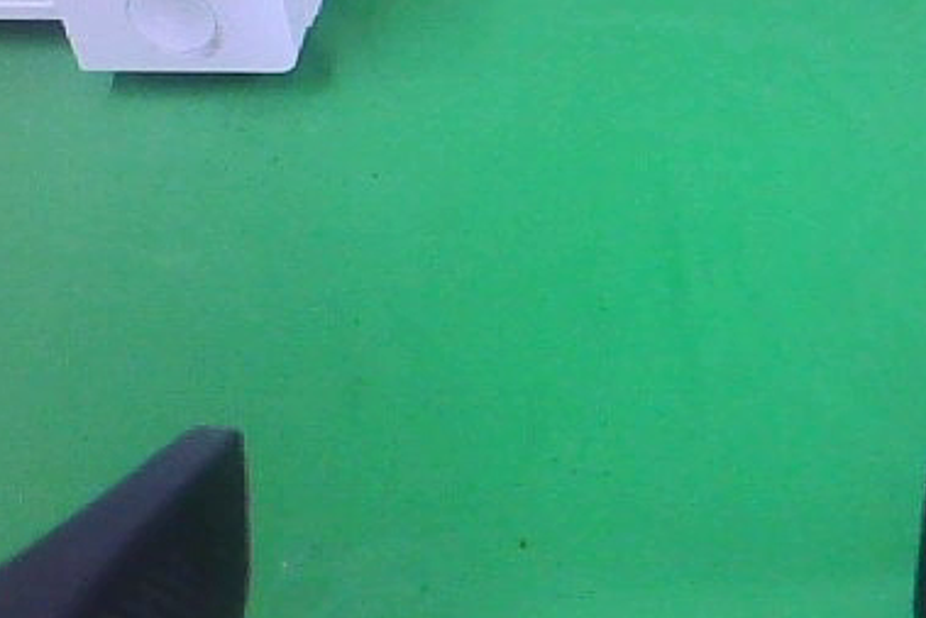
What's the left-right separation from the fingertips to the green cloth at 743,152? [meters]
0.069 metres right

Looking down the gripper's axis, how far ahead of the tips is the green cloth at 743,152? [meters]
0.381 metres

